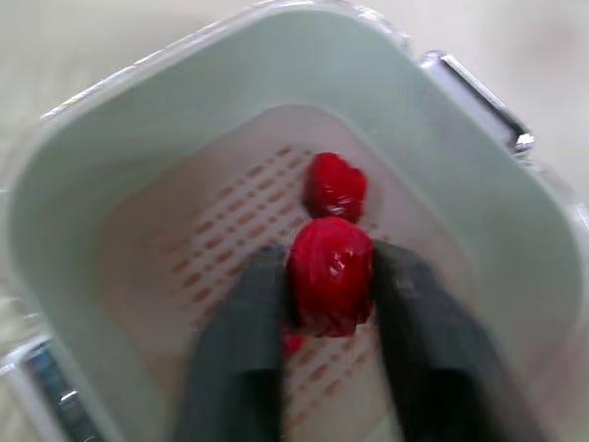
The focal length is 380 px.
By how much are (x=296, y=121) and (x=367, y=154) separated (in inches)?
1.48

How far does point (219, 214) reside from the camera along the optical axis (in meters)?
0.18

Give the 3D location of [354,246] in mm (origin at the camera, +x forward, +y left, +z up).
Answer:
(88, -14, -6)

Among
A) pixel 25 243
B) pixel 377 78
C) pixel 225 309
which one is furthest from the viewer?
pixel 377 78

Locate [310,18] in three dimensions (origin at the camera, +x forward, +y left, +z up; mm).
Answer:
(141, -6, 74)

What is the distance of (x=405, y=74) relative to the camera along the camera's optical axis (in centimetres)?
14.9

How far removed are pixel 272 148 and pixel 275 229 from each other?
4.0 centimetres

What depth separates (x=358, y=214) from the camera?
168 millimetres

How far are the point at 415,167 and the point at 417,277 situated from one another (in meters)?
0.11

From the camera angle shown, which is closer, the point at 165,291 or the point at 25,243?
the point at 25,243

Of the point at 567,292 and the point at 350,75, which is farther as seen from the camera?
the point at 350,75

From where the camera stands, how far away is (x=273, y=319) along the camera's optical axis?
6.6 centimetres

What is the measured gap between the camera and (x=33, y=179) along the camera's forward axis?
0.384 feet

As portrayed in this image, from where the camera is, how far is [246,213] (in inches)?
7.04

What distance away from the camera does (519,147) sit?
0.14m

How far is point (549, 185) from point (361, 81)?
0.08 metres

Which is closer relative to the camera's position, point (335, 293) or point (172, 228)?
point (335, 293)

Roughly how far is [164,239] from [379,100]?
111 mm

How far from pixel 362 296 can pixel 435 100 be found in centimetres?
9.6

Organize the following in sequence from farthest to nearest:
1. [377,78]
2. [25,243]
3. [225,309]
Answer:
[377,78] > [25,243] > [225,309]

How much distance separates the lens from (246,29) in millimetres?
136

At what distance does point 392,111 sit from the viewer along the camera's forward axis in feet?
0.54

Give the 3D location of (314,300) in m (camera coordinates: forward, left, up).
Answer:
(0.086, -0.004, -0.018)
